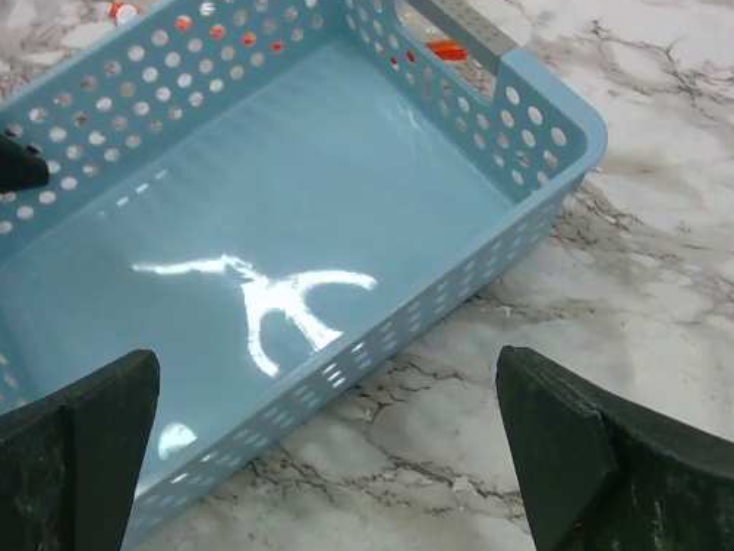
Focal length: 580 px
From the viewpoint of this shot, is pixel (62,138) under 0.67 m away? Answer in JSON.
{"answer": true}

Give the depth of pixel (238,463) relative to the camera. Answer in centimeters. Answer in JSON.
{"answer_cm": 26.3}

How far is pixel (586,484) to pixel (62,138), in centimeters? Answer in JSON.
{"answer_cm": 31.9}

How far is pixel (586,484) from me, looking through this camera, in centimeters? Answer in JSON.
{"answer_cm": 9.5}

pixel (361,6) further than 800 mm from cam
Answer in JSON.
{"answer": false}

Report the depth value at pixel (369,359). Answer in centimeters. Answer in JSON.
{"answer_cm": 25.9}

